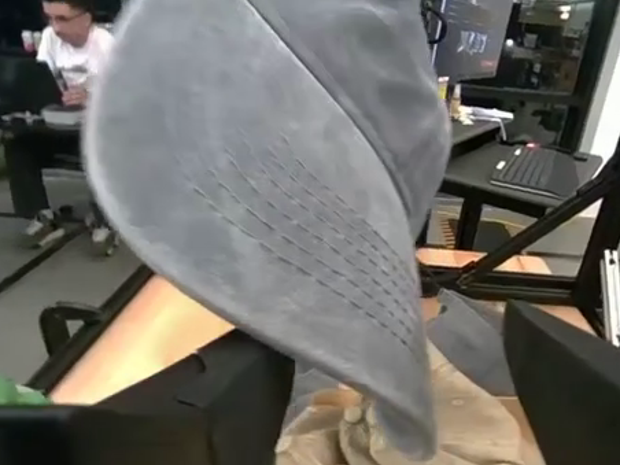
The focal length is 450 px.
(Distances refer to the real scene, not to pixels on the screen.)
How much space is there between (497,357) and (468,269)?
26.5 centimetres

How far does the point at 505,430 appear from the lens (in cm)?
34.4

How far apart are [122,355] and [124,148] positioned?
577 millimetres

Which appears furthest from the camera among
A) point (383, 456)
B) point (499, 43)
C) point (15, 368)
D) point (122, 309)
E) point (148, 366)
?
point (15, 368)

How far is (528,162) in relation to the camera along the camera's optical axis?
3.891 feet

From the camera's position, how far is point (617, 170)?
594 mm

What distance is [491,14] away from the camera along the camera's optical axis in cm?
132.5

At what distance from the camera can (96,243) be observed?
2541 mm

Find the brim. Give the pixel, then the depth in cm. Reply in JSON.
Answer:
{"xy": [277, 207], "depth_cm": 8.6}

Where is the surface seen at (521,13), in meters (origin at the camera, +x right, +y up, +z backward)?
(1.582, 1.645, -3.157)

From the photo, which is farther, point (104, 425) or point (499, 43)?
point (499, 43)

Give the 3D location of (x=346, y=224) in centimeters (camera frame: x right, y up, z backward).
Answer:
(0.8, 0.2, -9.1)

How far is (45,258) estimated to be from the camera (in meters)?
2.527

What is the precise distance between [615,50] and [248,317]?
141.72 inches

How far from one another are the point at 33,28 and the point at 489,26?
10.624 ft

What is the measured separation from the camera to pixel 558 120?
3.226 m

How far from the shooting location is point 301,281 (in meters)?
0.085

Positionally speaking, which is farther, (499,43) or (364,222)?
(499,43)

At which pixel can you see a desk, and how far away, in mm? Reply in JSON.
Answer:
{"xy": [495, 165], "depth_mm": 1186}
